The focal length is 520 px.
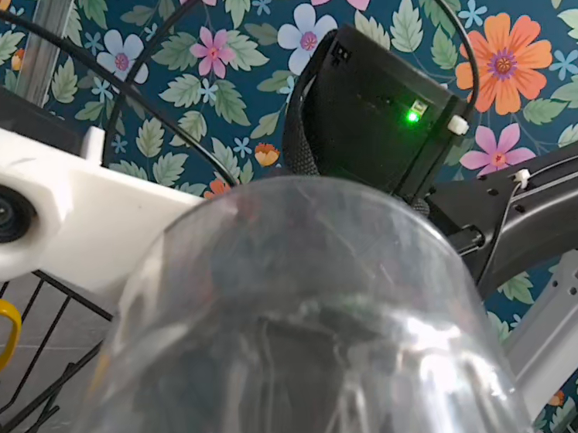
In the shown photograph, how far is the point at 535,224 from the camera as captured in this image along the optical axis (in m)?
0.288

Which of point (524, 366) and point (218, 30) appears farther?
point (218, 30)

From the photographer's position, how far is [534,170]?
30.4 cm

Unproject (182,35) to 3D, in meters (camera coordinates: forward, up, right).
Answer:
(0.815, 0.253, -0.160)

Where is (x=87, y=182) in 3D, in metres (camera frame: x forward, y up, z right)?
(0.161, 0.009, -0.061)

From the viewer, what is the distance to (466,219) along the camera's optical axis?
0.917 ft

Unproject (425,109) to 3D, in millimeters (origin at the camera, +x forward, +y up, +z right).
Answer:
(221, 41, 58)

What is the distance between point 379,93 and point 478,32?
0.563 m

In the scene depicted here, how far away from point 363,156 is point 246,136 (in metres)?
0.617

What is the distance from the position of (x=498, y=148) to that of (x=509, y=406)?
2.346 feet

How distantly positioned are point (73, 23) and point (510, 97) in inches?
26.40

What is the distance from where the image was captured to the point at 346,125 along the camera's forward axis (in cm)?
22.2

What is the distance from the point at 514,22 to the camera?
2.259ft

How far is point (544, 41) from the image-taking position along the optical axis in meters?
0.684

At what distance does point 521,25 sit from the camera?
68.7 cm

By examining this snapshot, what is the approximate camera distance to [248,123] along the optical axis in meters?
0.820

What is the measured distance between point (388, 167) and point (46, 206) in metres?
0.137

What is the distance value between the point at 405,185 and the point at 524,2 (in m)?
0.564

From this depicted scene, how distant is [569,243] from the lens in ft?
1.029
